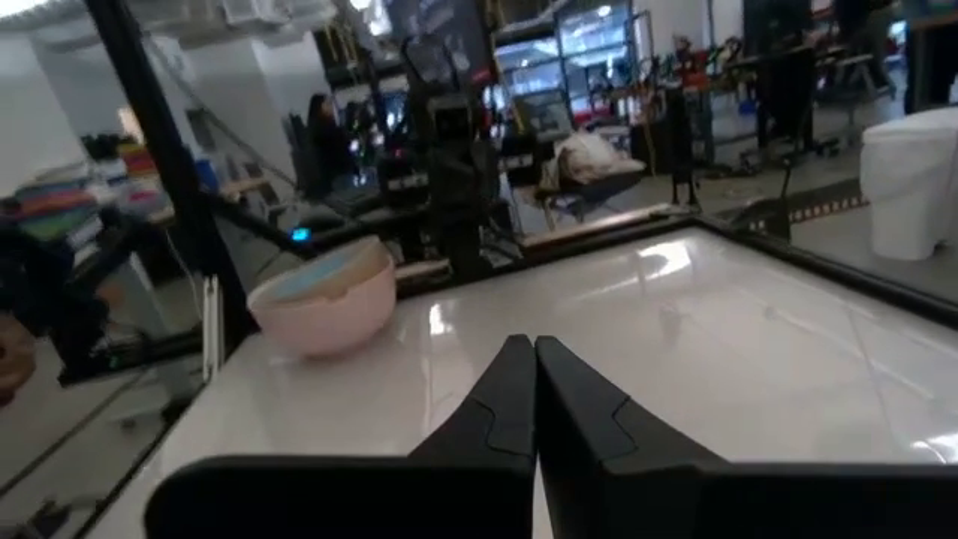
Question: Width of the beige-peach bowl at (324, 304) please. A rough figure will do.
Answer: 6 inches.

